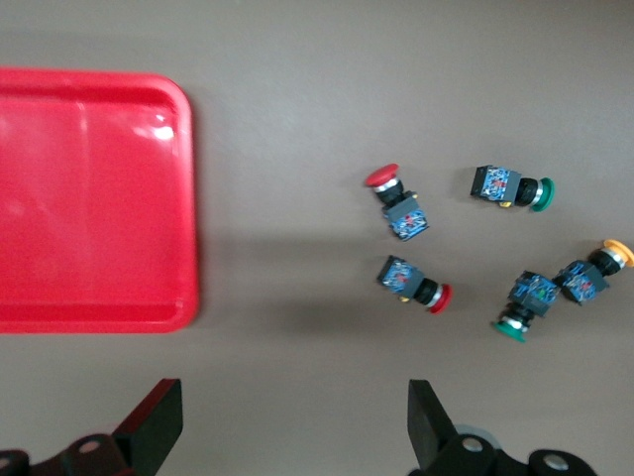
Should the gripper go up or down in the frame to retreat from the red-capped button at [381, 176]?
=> down
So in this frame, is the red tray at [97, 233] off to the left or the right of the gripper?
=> left
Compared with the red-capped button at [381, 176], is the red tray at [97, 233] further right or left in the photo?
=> left
